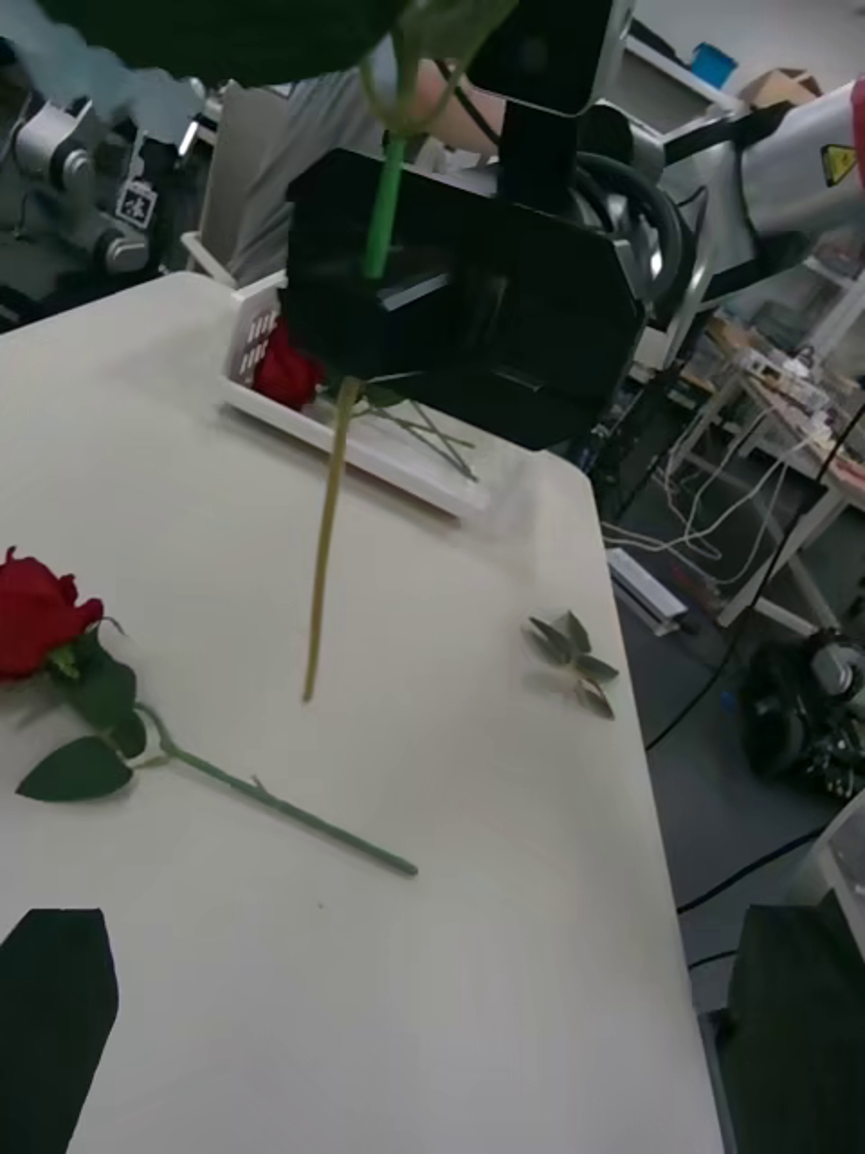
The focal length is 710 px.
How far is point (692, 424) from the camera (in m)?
3.975
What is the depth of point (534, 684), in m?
0.654
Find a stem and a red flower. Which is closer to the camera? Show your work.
Stem: pixel (170, 747), depth ≈ 42.4 cm
Red flower: pixel (283, 374), depth ≈ 78.8 cm
Compare the depths: 42.4 < 78.8
Closer: stem
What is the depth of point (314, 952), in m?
0.371
